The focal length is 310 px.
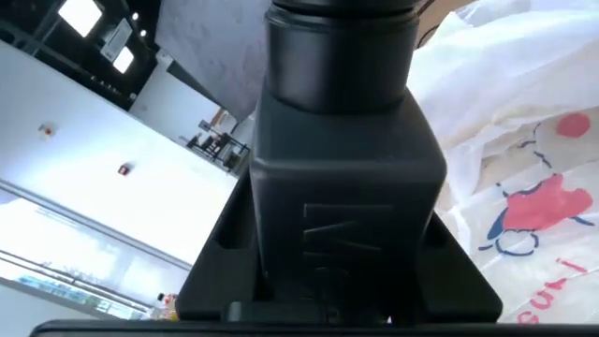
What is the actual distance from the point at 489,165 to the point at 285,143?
229 millimetres

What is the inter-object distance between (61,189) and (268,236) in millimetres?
3670

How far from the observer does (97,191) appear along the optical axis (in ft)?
9.99

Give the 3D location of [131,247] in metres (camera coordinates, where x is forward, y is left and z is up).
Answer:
(3.118, 1.675, -0.763)

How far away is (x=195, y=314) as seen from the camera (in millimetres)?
65

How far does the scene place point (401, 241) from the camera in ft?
0.21

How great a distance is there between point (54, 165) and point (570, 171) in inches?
146.09

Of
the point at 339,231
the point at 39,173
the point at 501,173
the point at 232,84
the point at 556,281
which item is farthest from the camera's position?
the point at 39,173

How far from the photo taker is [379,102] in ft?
0.21

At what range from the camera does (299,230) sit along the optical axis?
0.208 ft

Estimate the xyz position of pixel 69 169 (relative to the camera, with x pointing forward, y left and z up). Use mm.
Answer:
(2978, 2204, 26)

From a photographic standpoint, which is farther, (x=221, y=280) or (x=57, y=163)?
(x=57, y=163)

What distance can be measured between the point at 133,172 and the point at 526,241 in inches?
133.55

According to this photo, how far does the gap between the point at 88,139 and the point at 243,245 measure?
11.809 ft

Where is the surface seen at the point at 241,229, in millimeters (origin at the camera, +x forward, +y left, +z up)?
(86, 15, -16)

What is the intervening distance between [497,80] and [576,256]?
11.1 cm

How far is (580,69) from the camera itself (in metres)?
0.18

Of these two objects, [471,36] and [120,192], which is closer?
[471,36]

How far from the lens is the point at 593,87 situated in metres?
0.18

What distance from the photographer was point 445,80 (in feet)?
0.65

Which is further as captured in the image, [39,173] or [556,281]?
[39,173]

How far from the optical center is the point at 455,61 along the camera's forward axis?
189 mm

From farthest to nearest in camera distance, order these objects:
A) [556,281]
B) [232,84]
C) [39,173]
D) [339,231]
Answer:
[39,173] → [232,84] → [556,281] → [339,231]
